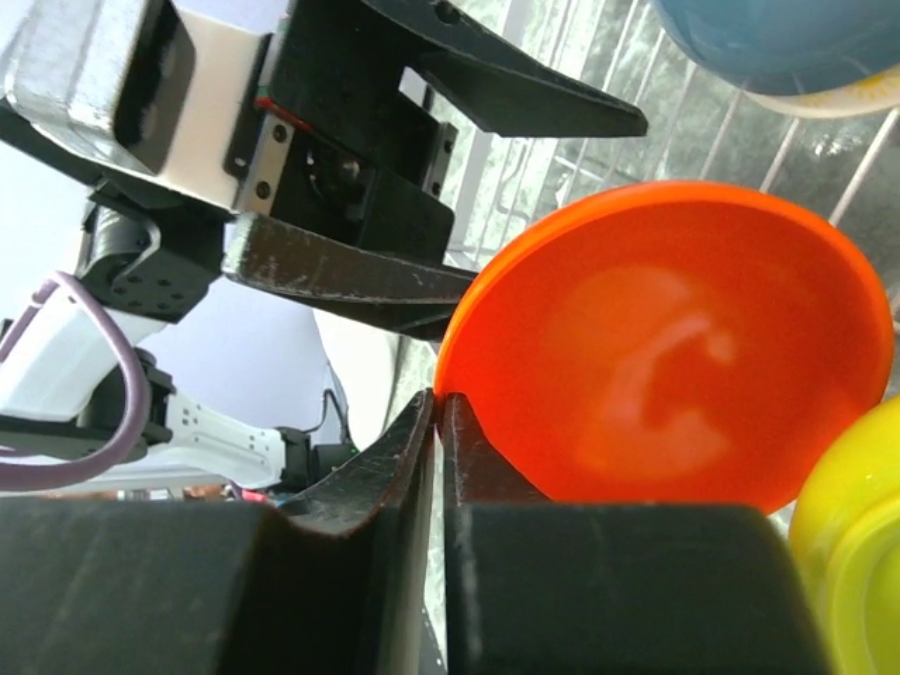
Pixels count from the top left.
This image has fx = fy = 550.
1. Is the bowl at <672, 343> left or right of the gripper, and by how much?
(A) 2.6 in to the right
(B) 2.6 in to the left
A
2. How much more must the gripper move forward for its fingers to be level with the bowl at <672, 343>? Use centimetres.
1.7 cm
